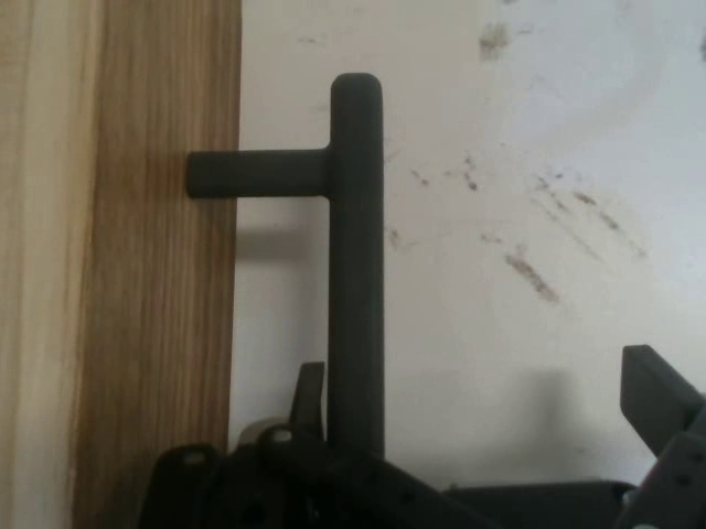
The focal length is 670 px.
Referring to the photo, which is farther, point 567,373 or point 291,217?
point 291,217

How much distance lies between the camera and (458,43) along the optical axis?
260mm

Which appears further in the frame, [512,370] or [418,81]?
[418,81]

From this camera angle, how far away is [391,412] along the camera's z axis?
0.776ft

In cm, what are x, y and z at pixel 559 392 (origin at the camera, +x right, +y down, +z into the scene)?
(7.1, 4.5, 23.2)

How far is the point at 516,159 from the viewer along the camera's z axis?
249mm

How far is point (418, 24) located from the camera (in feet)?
0.86

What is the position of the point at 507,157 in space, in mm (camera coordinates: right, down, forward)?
(58, -40, 249)

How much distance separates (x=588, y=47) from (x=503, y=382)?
130 mm

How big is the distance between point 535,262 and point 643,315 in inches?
1.59

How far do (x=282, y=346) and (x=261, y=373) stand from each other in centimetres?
1.2

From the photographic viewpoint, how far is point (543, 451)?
0.750 feet

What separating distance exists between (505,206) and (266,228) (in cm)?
9.0

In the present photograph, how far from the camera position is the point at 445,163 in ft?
0.82

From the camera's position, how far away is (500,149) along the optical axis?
0.25 m

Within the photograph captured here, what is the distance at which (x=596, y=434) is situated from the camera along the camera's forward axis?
0.748ft

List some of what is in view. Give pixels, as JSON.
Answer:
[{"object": "handle bar", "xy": [355, 265]}]
